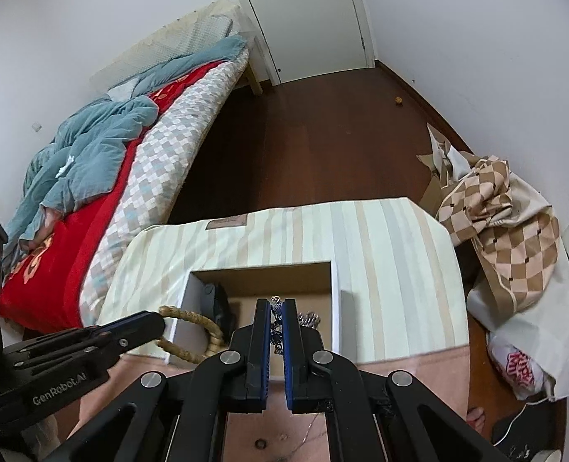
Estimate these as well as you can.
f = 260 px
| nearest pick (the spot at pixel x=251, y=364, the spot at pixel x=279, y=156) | the spot at pixel x=251, y=364 |
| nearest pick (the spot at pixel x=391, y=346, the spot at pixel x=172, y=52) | the spot at pixel x=391, y=346 |
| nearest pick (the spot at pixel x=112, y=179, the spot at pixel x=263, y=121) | the spot at pixel x=112, y=179 |
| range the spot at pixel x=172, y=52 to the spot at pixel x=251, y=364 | 2.277 meters |
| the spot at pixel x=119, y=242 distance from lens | 0.477 meters |
